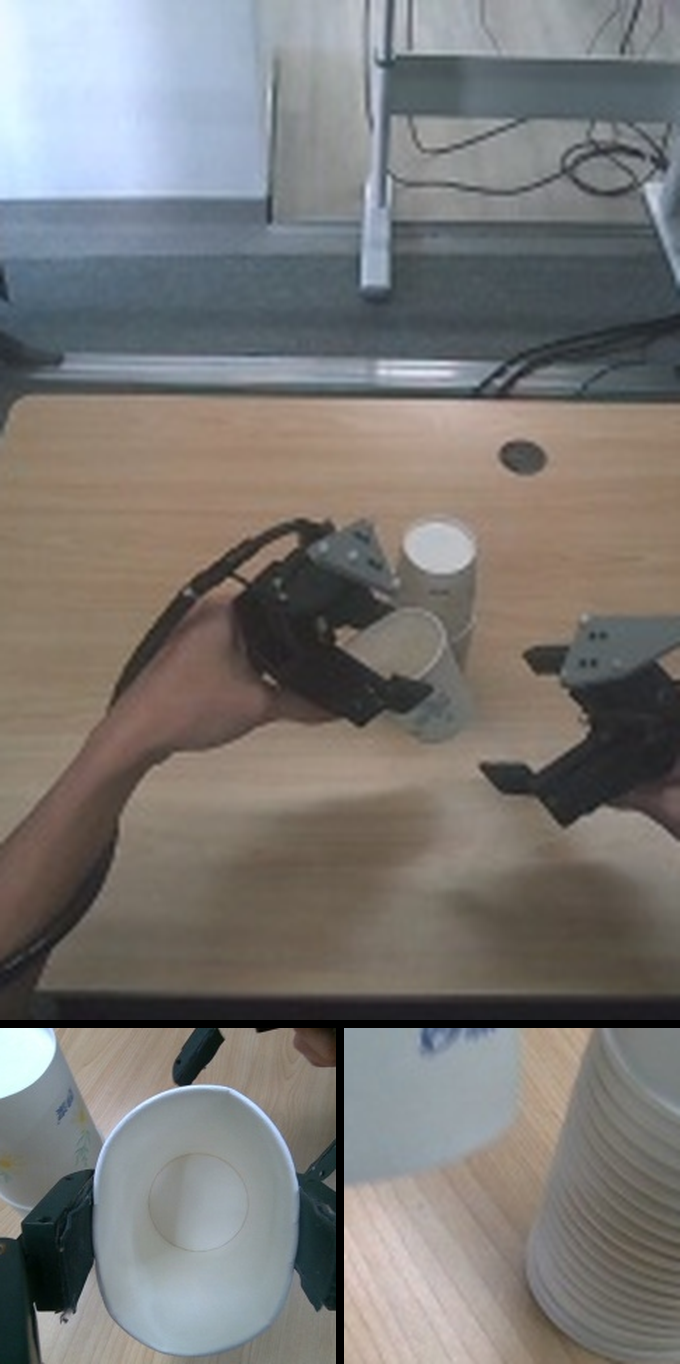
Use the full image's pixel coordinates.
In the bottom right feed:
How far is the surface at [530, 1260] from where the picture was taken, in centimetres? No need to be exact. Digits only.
23

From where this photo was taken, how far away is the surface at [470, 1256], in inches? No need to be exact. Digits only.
9

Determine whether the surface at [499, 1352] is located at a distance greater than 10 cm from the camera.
yes

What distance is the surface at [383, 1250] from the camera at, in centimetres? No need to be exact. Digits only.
24

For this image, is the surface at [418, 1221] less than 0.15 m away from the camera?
no

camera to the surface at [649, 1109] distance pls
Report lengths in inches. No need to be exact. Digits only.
6

